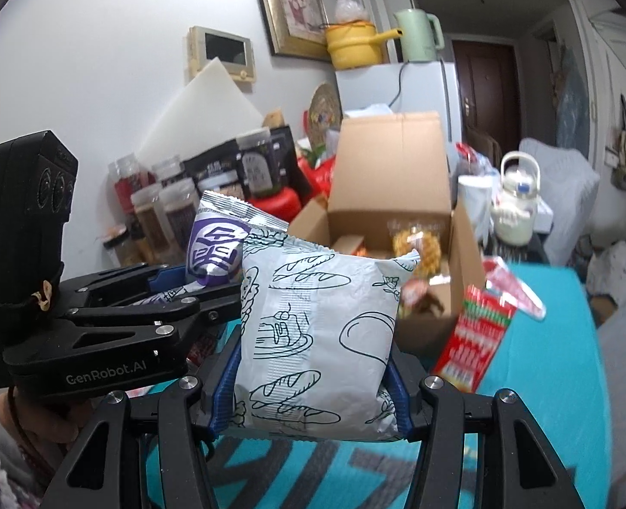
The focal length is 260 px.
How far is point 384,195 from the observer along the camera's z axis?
460 mm

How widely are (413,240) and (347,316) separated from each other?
36.9cm

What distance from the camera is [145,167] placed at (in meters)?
0.415

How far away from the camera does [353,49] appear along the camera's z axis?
80.9 centimetres

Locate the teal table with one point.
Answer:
(544,353)

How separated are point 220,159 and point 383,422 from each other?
51.7 cm

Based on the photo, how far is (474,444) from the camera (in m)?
0.180

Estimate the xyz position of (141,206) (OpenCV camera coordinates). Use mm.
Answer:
(-270, -77, 350)

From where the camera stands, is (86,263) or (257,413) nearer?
(257,413)

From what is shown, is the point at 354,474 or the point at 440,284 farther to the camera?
the point at 440,284

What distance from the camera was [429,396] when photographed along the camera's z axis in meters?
0.069

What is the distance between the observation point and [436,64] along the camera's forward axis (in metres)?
0.738

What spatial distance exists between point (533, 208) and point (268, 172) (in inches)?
20.35

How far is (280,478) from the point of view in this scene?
194 millimetres

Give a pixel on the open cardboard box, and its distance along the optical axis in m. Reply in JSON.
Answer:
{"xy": [394, 206], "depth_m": 0.447}

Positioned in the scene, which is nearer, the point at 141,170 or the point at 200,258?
the point at 200,258

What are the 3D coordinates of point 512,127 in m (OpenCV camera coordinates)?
(2.752, -1.770, 2.561)

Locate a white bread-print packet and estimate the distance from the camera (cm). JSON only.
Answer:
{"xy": [317, 335], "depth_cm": 8.4}

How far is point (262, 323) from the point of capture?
0.291ft

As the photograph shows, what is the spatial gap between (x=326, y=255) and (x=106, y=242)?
0.446m
